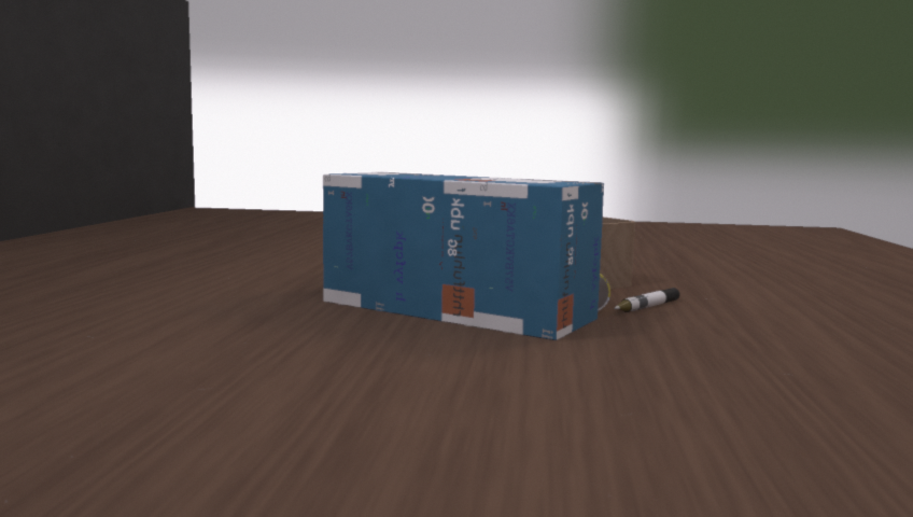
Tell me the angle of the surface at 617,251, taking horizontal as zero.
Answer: about 90°
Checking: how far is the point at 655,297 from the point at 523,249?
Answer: about 16.1cm
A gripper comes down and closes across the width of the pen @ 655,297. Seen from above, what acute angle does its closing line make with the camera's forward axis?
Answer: about 44°
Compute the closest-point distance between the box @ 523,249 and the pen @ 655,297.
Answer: about 2.3cm
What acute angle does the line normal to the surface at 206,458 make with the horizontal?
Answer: about 90°
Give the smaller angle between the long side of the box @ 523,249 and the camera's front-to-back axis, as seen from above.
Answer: about 59°
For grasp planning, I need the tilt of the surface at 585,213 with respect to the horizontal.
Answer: about 90°
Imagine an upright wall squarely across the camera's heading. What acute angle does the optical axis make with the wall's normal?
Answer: about 9°
